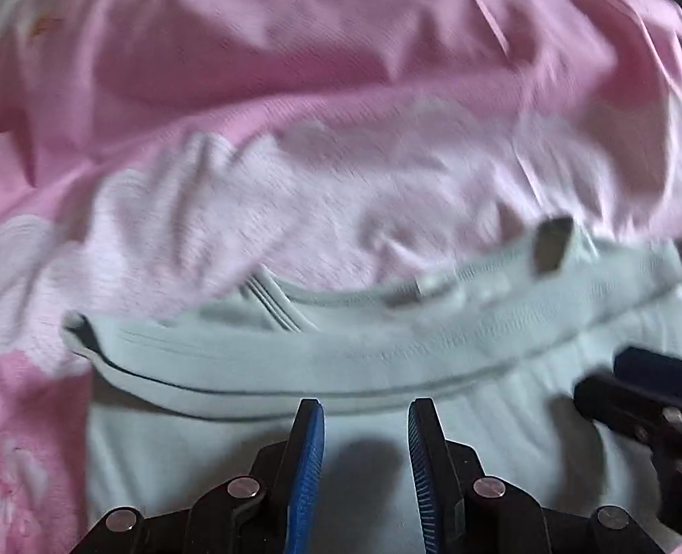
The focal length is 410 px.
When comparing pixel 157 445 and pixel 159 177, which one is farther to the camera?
pixel 159 177

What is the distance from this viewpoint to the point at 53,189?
26.5 cm

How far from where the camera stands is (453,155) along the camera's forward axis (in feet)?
0.845

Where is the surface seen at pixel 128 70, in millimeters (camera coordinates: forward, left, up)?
(264, 168, 165)

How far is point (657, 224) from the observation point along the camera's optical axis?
0.237m

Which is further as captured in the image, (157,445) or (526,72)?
(526,72)

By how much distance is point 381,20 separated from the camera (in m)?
0.255

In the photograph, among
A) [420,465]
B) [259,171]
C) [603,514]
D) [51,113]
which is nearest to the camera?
[603,514]

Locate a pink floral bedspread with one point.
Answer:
(372,87)

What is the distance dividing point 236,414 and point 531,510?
0.100m

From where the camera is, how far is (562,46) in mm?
239

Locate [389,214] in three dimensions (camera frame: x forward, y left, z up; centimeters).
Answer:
(24.4, -2.9, 3.8)

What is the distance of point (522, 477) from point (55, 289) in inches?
9.49

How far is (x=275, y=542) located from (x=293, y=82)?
0.916 feet

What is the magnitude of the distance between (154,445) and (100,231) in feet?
0.467

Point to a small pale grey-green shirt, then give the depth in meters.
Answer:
(345, 355), 0.153 meters

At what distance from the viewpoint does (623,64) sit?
242 mm

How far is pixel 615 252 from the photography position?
0.192 m

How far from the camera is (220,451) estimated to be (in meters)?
0.125
